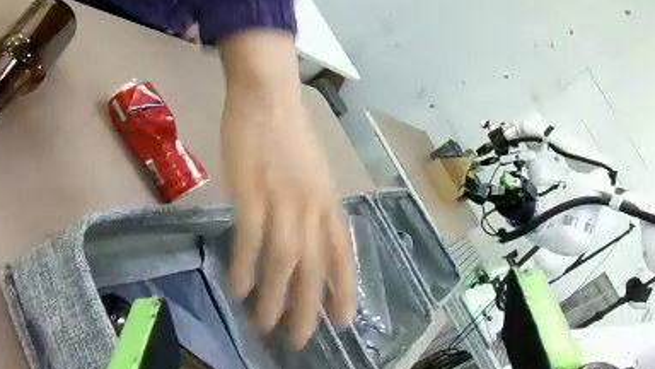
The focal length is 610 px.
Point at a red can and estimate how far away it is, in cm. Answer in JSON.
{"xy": [157, 140], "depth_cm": 60.9}
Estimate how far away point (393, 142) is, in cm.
253.7
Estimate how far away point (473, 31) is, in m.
4.01
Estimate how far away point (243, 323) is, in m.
0.59
